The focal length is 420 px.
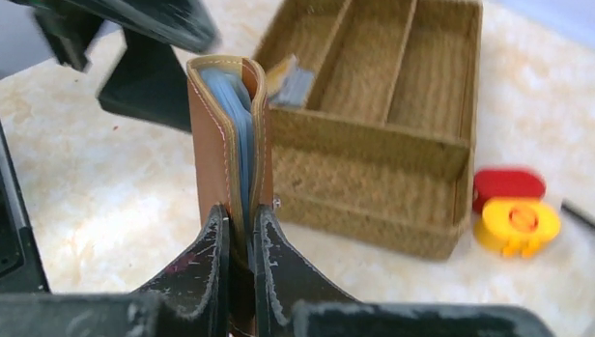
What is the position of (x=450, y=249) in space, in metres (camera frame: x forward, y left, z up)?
(0.375, -0.131, -0.070)

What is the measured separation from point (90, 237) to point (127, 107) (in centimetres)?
22.3

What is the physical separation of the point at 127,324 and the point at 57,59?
0.251 m

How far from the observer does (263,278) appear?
0.088 metres

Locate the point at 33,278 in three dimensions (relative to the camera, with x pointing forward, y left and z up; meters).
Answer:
(0.394, 0.264, -0.110)

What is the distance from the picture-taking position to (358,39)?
60.2 centimetres

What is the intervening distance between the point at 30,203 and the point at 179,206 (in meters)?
0.179

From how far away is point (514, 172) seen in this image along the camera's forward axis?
41.9 cm

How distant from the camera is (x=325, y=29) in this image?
24.07 inches

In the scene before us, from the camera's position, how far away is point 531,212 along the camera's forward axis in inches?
15.40

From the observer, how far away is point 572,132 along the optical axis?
490 mm

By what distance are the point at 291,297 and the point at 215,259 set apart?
2.7 cm

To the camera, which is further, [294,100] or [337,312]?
[294,100]

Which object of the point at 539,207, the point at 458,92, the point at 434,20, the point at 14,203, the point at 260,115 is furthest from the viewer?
the point at 434,20

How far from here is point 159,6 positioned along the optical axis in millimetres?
178

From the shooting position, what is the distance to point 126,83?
0.864ft

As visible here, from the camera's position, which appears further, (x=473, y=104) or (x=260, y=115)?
(x=473, y=104)

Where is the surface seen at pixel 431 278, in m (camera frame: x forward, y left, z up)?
(0.389, -0.119, -0.099)

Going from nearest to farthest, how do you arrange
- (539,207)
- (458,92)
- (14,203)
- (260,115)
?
(260,115) → (539,207) → (14,203) → (458,92)

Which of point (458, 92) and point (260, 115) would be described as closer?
point (260, 115)

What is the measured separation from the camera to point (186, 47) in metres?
0.182

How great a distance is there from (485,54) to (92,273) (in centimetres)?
55.1

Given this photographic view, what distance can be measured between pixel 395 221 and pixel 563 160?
233mm
